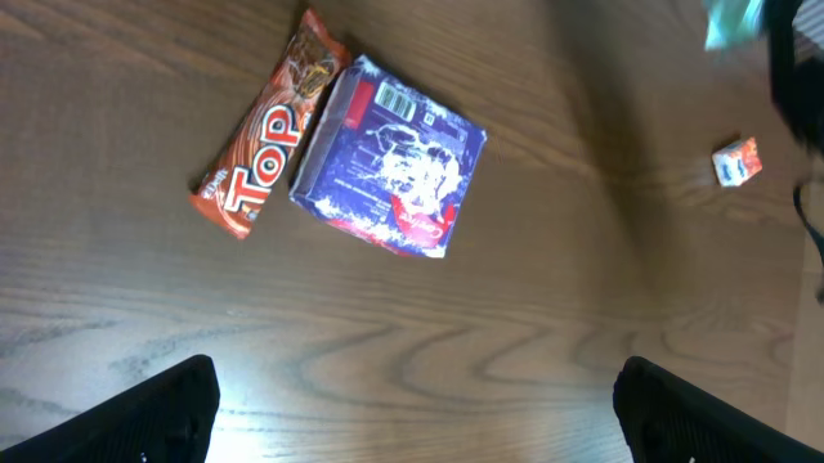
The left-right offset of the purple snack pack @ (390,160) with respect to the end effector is 2 cm left.
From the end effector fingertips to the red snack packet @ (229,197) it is 25 cm.
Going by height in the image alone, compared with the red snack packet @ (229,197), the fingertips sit lower.
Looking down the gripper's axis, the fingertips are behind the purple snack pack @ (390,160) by 24 cm.
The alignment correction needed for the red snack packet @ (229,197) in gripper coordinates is 13 cm left and 4 cm down.
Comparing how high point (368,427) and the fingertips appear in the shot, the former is lower.
